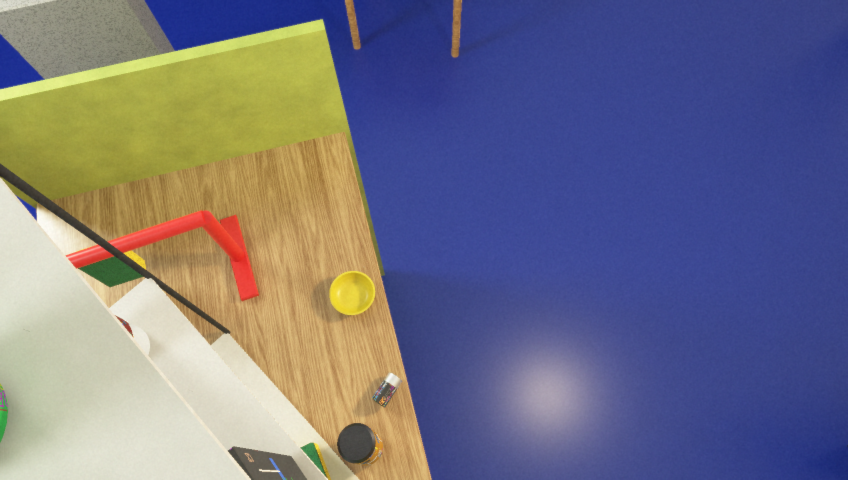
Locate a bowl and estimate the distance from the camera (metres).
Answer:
(352, 293), 1.039 metres

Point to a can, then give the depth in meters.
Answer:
(359, 444), 0.824 meters

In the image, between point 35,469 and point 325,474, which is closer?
point 35,469

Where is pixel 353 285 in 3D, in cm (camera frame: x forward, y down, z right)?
(104.5, 7.9, -12.2)

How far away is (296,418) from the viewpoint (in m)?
0.96

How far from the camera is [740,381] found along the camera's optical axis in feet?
6.04

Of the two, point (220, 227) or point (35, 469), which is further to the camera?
point (220, 227)

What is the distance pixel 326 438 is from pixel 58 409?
1.991 ft

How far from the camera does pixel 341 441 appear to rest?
2.710ft

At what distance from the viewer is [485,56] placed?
90.76 inches

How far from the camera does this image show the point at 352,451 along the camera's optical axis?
82.1cm

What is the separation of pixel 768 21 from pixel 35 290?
8.722 ft

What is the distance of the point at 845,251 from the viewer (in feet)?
6.53

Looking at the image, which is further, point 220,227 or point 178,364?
point 220,227

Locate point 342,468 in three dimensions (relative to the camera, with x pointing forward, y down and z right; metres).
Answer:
(0.931, 0.352, -0.126)

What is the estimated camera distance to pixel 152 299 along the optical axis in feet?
2.38

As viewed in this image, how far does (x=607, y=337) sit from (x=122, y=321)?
5.089 ft

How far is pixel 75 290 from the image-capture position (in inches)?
16.54

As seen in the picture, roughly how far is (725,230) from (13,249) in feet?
6.76
